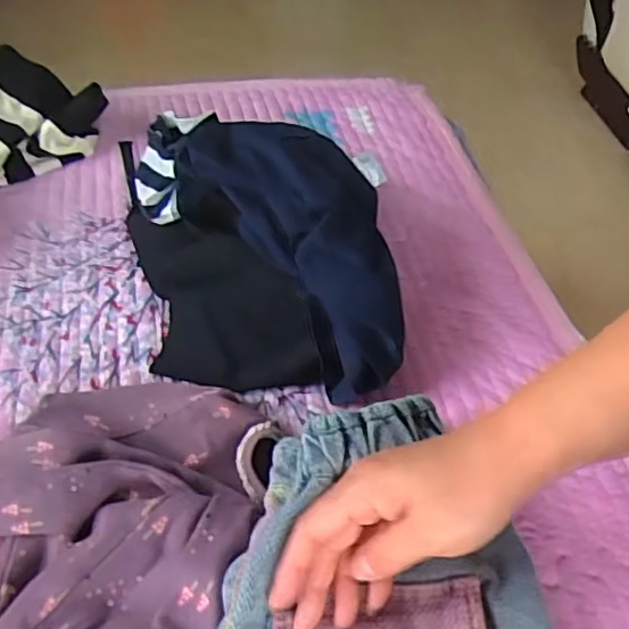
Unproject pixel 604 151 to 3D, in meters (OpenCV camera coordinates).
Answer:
(0.667, -0.374, 1.587)

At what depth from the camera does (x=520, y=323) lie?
1.872 ft

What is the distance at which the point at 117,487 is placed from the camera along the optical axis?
1.391 ft

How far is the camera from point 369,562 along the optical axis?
0.35m

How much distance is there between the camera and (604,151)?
158.7cm

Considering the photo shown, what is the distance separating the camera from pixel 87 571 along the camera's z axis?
15.20 inches

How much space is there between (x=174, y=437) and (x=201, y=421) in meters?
0.02

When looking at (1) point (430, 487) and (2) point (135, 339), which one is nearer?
(1) point (430, 487)

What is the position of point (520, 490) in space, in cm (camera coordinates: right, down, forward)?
(9.7, 8.3, 32.4)

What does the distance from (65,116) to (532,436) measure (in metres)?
0.58

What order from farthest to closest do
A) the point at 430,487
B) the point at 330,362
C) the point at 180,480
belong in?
the point at 330,362, the point at 180,480, the point at 430,487

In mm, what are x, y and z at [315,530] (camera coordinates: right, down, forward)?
(1, 108, 344)

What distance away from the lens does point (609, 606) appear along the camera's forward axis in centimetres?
42.2

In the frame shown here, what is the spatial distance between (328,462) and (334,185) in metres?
0.21

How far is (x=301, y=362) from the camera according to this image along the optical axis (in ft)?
1.67

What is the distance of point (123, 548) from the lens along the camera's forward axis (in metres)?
0.39

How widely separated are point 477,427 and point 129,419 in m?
0.24

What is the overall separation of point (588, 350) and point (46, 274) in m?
0.45

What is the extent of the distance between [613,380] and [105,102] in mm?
586

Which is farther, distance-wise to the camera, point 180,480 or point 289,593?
point 180,480

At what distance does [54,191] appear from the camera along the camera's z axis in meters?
0.66

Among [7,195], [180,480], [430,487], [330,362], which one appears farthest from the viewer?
[7,195]
